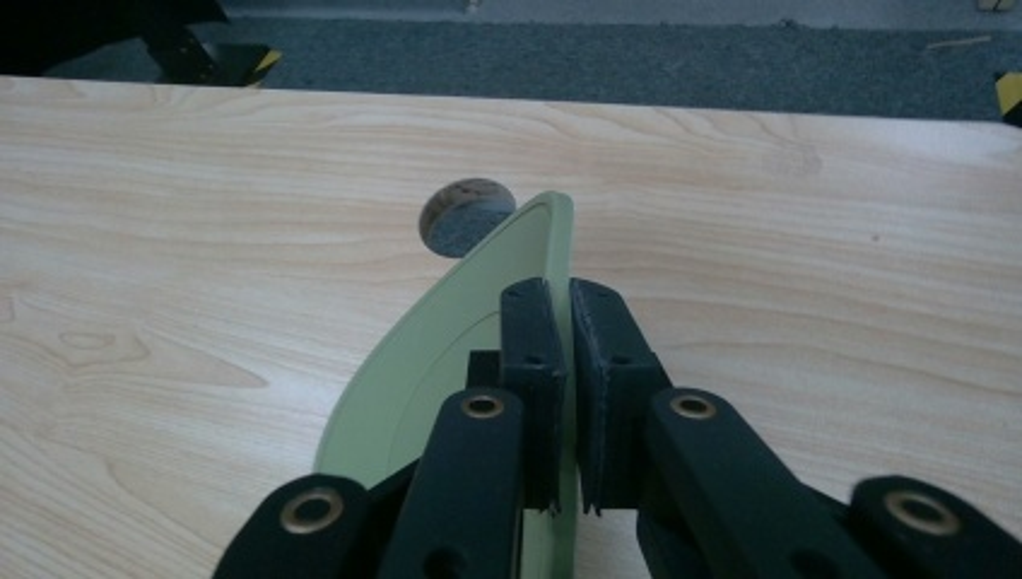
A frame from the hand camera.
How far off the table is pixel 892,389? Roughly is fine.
around 0 cm
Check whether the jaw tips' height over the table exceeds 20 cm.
no
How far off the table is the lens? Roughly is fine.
around 20 cm
